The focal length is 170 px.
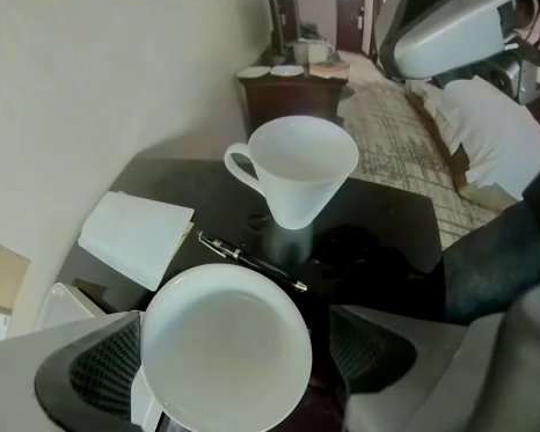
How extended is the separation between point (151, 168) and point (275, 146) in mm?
275

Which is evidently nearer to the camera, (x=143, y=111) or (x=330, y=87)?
(x=143, y=111)

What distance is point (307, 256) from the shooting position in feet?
0.659

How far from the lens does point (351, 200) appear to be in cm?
23.9

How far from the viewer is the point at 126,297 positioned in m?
0.170

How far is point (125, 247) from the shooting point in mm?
204

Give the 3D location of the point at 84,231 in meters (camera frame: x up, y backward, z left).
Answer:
(-0.025, -0.216, 0.346)

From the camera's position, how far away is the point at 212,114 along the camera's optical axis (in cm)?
58.2

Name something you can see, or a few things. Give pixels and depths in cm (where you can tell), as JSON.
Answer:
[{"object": "white cup", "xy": [224, 351]}, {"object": "black pen", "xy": [250, 262], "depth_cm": 19.5}]

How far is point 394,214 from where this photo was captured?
22.7 cm

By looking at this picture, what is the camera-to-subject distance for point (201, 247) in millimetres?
208

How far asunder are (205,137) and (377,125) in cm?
170.3

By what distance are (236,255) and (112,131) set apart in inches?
13.87

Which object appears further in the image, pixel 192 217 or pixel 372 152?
pixel 372 152

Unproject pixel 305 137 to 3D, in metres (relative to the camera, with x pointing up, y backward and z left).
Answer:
(0.079, -0.171, -0.037)

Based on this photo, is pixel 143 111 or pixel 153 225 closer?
pixel 153 225

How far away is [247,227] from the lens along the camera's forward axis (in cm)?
22.1

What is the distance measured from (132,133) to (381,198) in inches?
19.16
